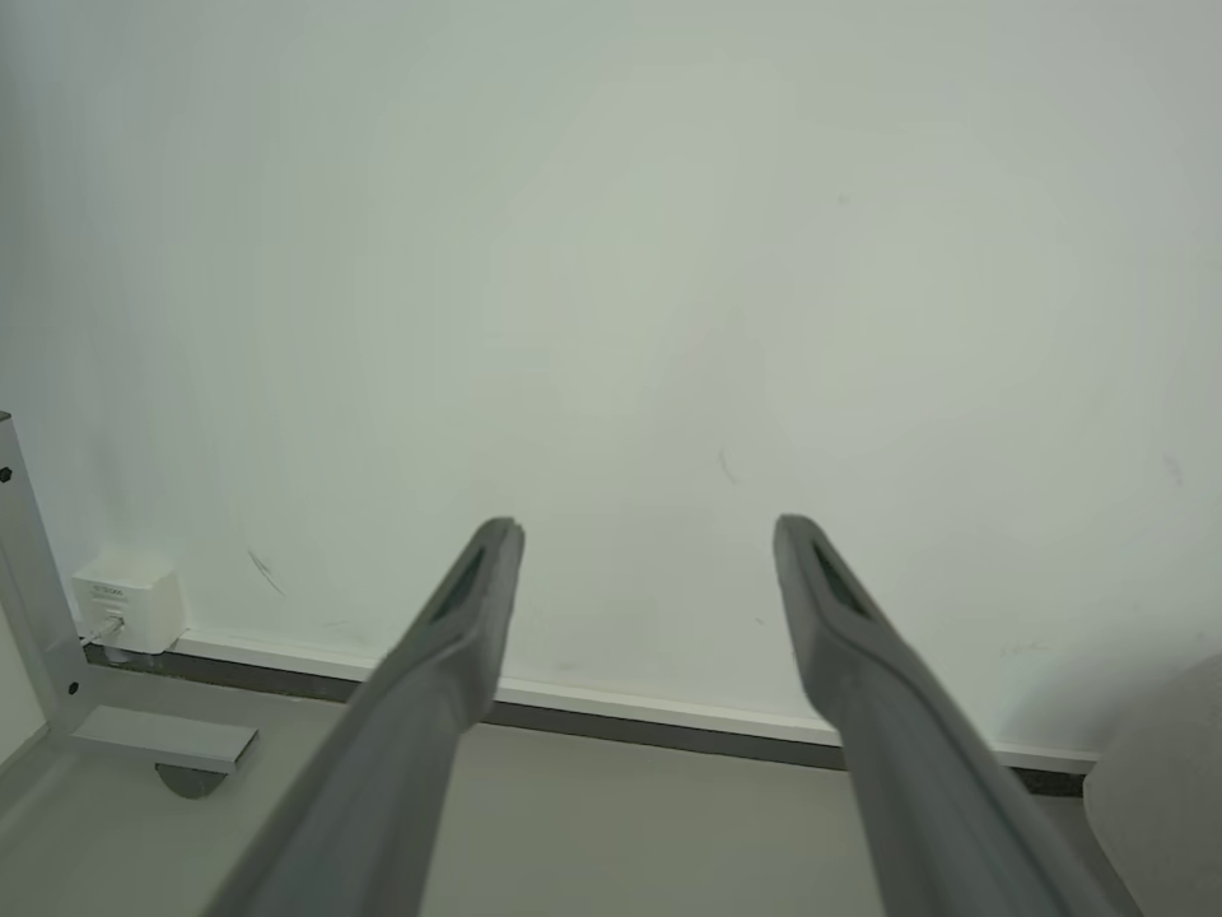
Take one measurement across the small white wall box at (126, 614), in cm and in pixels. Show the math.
Actual size ≈ 10.7 cm
Edges: (122, 649), (135, 554)
Size in pixels = √((135 - 122)² + (649 - 554)²) = 96 px
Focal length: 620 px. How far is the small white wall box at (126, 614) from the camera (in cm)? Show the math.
Distance from the camera = focal length × actual size / size in pixels = 620 × 10.7 / 96 = 69.1 cm
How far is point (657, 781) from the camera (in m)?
0.721
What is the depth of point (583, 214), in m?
0.520
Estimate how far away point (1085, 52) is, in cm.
45.3
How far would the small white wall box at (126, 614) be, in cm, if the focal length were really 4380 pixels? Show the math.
Distance from the camera = focal length × actual size / size in pixels = 4380 × 10.7 / 96 = 488.2 cm
